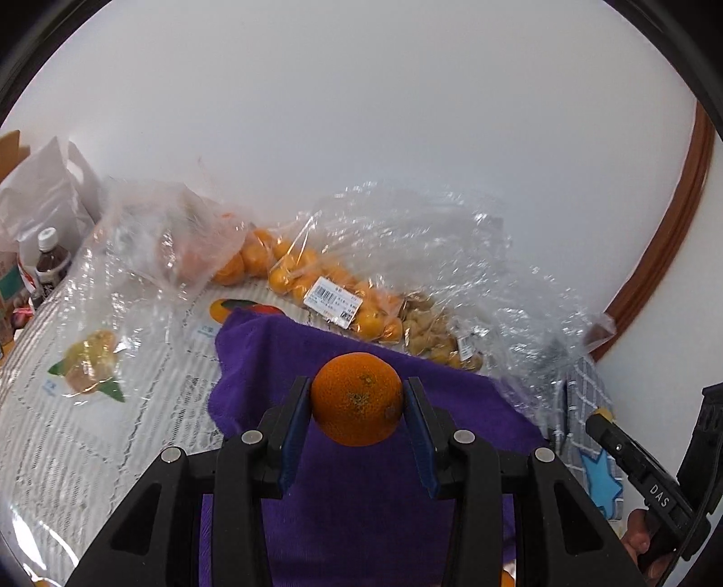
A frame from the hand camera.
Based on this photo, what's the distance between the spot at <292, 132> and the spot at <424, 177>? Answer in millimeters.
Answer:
183
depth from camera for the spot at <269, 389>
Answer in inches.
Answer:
8.4
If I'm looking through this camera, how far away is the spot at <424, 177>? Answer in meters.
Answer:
0.331
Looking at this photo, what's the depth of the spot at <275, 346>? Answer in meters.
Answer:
0.228
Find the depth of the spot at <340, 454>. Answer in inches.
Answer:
7.9
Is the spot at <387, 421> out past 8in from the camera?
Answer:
No.
